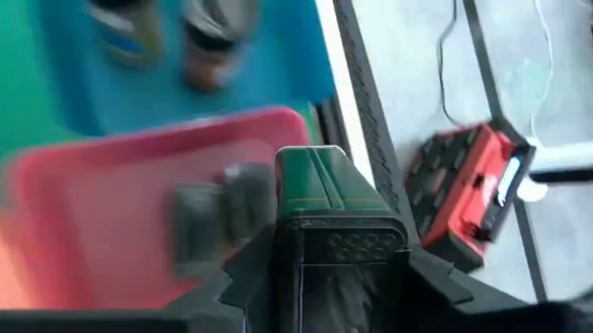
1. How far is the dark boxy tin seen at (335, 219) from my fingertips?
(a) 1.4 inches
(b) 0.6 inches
(a) 1.4 inches
